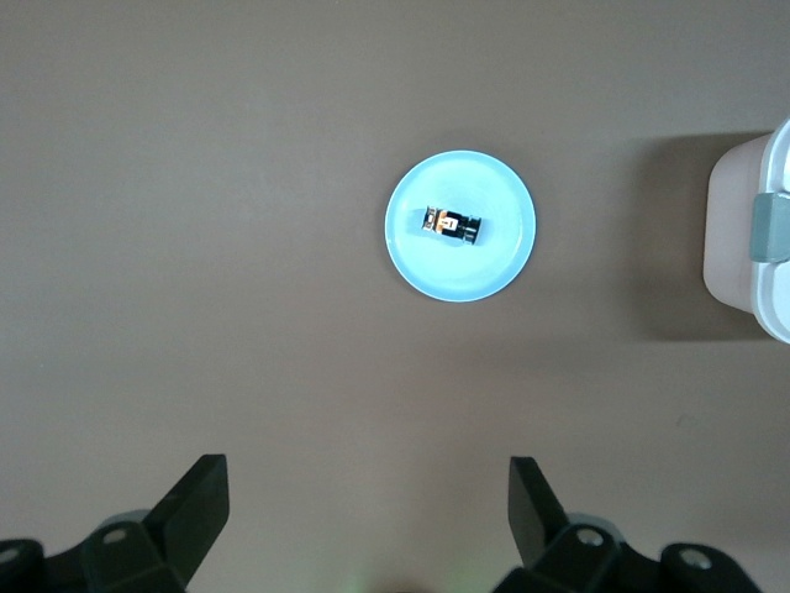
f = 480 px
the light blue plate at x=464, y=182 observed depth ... 596 mm
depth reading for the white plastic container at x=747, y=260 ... 491 mm
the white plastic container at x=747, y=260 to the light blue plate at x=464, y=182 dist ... 316 mm
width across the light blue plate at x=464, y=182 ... 186 mm
